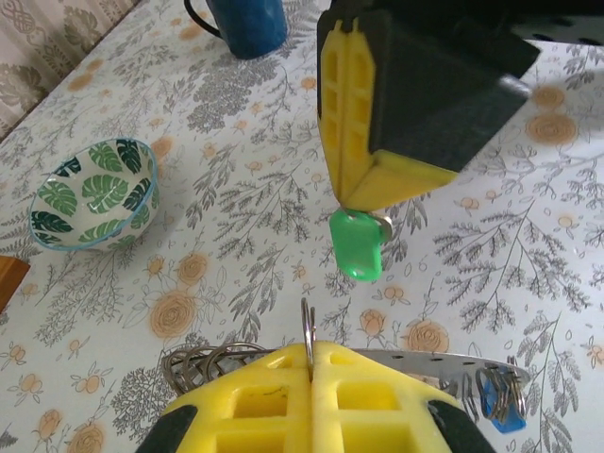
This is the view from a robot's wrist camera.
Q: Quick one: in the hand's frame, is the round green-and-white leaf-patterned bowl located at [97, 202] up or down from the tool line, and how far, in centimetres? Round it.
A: You'd move 7 centimetres down.
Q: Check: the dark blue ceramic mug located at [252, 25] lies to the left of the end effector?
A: Yes
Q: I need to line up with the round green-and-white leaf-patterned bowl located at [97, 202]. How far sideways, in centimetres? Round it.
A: My estimate is 21 centimetres left.
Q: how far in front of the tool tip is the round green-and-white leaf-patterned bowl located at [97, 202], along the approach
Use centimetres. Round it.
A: About 27 centimetres.
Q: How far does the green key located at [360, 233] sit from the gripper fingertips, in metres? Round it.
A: About 0.06 metres.
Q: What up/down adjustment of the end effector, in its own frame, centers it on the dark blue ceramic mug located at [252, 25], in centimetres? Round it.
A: Go 10 centimetres up.
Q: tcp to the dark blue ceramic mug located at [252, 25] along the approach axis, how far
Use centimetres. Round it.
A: 43 centimetres in the pointing direction.
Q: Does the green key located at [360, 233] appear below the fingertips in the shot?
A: No.
